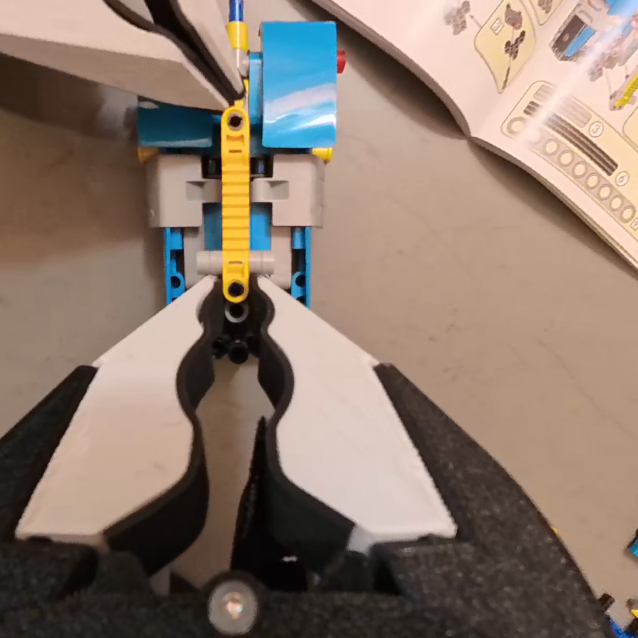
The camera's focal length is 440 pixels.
Operator: ok so point 320,324 and the yellow toothed bar near 233,196, which one is further away from the camera in this shot
Robot: The yellow toothed bar near 233,196
Operator: Depth ordering question: point 414,619 in front of point 79,112 relative to the camera?
Robot: Yes
Operator: Work out how far the grey table near 425,253 is from the camera's viewpoint.
Robot: 0.219 m
Operator: Give me the depth of point 150,496.
Robot: 0.064 m
Operator: Does the gap between the lens and point 357,71 exceed 0.13 m?
Robot: Yes
